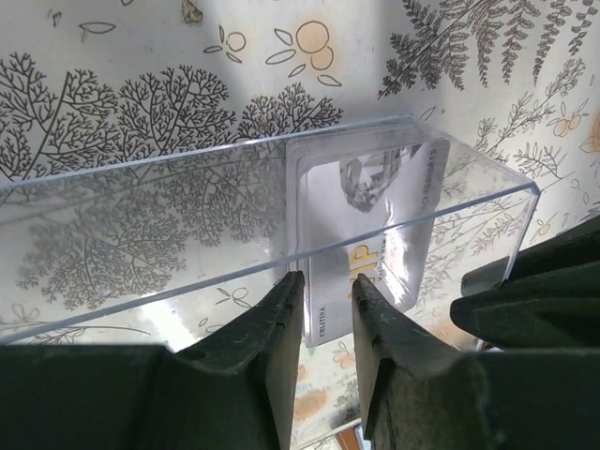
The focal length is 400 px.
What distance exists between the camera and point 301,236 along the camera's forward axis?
142mm

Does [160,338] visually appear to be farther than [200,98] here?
Yes

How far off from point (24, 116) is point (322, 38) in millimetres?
87

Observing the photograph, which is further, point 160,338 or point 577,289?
point 160,338

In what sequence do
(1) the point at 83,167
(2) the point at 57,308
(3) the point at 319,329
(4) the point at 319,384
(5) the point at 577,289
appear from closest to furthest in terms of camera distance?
(5) the point at 577,289
(1) the point at 83,167
(2) the point at 57,308
(3) the point at 319,329
(4) the point at 319,384

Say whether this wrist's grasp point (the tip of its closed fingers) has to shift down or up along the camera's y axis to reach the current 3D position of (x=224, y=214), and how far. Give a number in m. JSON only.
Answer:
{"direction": "up", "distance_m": 0.024}

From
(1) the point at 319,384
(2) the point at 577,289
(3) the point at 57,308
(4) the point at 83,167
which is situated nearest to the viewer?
(2) the point at 577,289

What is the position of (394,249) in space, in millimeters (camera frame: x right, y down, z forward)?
(38, 10, 159)

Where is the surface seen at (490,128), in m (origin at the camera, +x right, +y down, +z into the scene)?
(0.088, -0.044, 0.179)

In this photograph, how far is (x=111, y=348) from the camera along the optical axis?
35 millimetres

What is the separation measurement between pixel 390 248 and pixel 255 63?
83mm

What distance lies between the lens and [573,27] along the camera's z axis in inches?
6.49

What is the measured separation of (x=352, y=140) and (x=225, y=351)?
0.09 m

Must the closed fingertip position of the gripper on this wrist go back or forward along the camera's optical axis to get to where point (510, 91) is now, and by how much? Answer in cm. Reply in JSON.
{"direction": "forward", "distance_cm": 2.3}

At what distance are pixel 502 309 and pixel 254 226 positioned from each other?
0.309 feet

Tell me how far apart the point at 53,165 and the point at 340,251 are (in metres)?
0.10

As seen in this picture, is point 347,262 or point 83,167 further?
point 347,262

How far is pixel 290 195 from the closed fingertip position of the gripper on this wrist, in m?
0.04

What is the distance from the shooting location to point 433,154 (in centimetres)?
14.1

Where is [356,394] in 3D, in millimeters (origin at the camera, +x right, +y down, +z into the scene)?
(39, 116, 271)

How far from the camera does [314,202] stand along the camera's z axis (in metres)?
0.14

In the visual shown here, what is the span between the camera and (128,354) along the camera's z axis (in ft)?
0.11

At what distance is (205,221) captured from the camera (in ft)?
0.49

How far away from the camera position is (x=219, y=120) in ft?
0.43

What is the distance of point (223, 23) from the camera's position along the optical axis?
4.58 inches

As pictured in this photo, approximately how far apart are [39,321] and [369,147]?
12.9 centimetres

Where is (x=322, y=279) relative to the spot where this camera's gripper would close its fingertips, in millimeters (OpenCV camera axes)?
(-1, 1, 5)
